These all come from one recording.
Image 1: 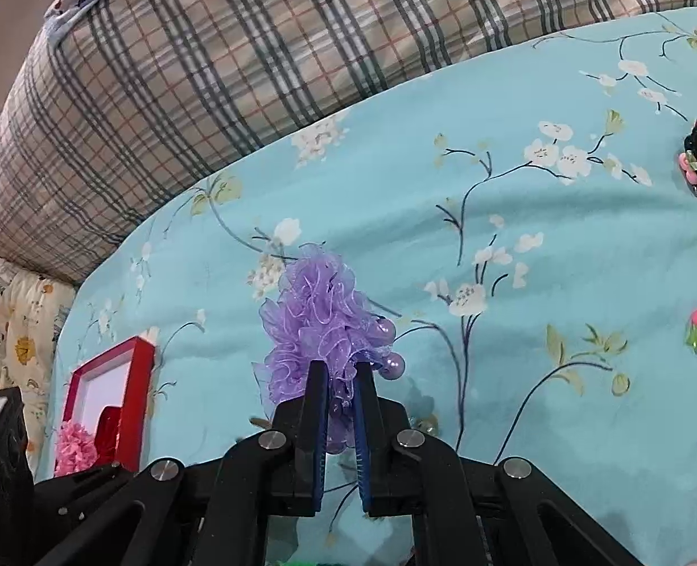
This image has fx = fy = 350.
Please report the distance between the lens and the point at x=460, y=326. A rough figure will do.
Looks like 19 cm.
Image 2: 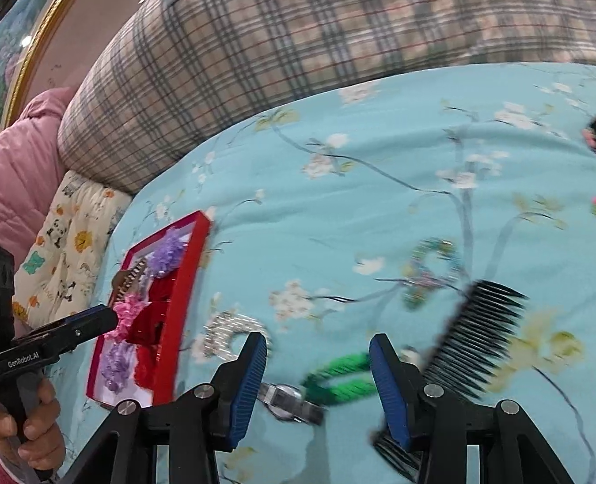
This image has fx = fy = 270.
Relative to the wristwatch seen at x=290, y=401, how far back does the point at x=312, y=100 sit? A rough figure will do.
Close to 21 cm.
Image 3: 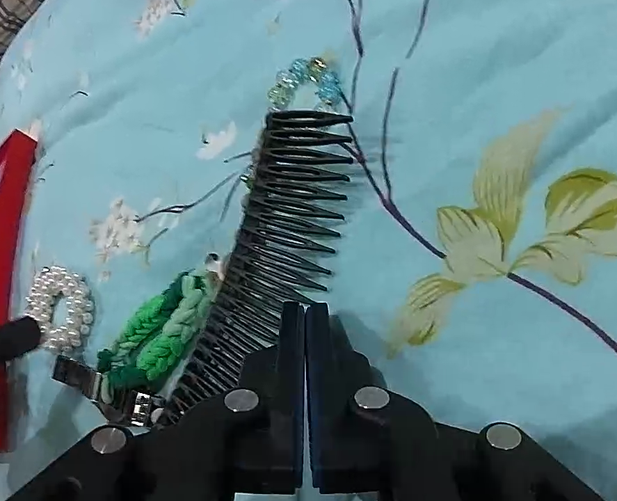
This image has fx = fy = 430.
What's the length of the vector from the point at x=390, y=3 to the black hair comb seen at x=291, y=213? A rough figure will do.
My estimate is 10 cm.
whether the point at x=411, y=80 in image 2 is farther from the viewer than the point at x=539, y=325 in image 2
yes
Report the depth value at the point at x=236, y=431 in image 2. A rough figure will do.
Close to 6 cm.
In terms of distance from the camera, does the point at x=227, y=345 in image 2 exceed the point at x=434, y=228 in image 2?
yes
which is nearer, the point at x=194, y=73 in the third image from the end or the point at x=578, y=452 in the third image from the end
Going with the point at x=578, y=452 in the third image from the end.
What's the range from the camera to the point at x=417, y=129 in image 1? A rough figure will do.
Maybe 28 cm.
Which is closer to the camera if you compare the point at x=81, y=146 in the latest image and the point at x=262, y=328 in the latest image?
It looks like the point at x=262, y=328 in the latest image is nearer.
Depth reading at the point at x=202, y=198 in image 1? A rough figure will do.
38 cm or so.
